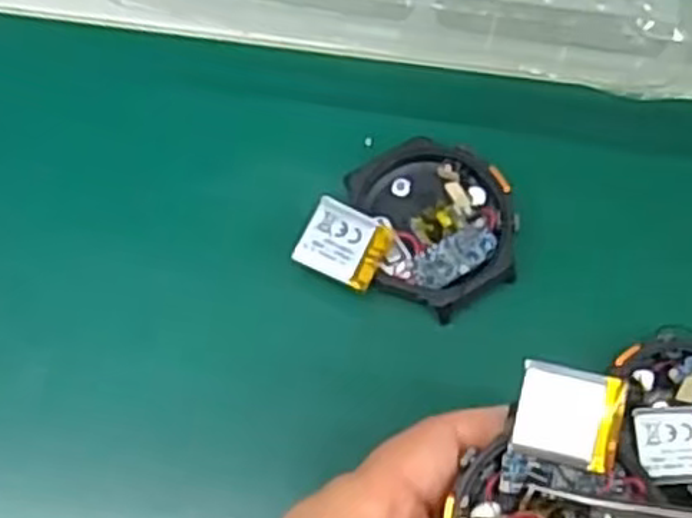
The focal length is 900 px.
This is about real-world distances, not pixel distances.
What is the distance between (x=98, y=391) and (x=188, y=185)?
2.77 inches

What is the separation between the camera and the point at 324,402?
0.261m

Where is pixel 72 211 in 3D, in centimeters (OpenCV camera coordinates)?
(-8.5, -1.5, 28.8)

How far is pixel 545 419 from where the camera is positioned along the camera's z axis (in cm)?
19.9

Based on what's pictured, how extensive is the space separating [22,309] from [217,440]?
7.1 centimetres

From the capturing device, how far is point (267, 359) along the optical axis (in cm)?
26.6

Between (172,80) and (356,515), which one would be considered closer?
(356,515)

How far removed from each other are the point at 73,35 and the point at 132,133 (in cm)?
4.3

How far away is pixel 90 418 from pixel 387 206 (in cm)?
10.7

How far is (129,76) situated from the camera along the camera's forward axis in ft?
0.996

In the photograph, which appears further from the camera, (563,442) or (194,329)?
(194,329)

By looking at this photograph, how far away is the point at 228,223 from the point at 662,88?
133 mm

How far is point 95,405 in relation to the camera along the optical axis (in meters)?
0.260

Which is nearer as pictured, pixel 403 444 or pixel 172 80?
pixel 403 444

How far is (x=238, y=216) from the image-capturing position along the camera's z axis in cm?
28.4

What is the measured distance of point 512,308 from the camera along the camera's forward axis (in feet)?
0.883

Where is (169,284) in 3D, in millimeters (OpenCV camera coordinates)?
(-53, 8, 275)

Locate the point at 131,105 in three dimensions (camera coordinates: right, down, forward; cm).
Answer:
(-7.0, -5.0, 30.1)

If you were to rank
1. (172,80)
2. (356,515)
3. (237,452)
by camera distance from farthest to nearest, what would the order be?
(172,80), (237,452), (356,515)

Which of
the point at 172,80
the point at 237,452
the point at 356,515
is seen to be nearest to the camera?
the point at 356,515

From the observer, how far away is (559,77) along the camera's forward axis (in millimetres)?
244

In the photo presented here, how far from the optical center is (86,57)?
1.009 feet
